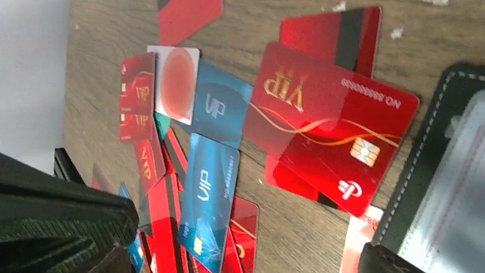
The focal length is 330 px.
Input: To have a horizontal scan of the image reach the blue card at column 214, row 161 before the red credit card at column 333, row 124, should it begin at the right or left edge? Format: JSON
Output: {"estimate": "left"}
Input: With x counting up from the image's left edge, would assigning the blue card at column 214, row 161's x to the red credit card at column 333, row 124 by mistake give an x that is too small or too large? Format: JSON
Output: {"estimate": "too small"}
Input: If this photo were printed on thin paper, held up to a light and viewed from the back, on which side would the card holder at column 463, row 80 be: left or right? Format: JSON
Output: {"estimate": "left"}
